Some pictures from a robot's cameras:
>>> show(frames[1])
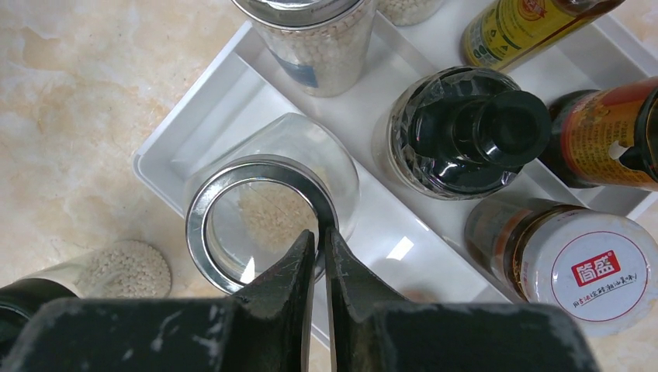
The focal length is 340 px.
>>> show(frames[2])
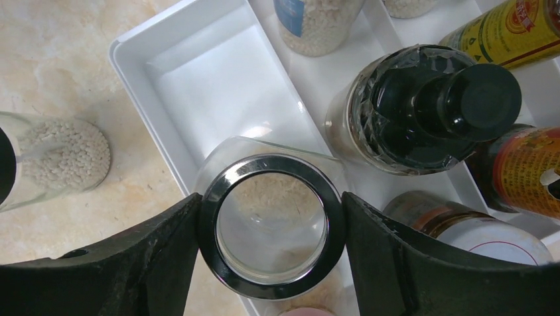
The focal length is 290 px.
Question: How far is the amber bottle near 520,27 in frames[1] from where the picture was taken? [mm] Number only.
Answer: 169

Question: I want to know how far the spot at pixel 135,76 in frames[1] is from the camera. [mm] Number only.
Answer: 259

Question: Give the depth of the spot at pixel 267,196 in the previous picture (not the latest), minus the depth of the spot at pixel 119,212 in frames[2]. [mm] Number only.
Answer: -92

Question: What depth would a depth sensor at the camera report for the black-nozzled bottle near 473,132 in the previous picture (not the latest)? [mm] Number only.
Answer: 119

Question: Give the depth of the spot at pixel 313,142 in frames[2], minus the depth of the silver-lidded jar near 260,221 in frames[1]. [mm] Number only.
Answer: 77

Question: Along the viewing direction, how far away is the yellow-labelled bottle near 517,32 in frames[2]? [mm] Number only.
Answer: 142

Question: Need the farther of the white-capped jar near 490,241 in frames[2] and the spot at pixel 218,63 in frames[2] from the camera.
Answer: spot at pixel 218,63 in frames[2]

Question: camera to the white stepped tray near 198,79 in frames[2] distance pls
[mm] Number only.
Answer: 238

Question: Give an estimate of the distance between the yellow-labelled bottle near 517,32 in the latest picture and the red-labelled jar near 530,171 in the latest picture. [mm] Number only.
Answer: 76

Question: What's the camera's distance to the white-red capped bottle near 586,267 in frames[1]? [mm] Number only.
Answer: 157

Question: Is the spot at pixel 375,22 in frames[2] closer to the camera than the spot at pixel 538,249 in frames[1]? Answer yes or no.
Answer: No.

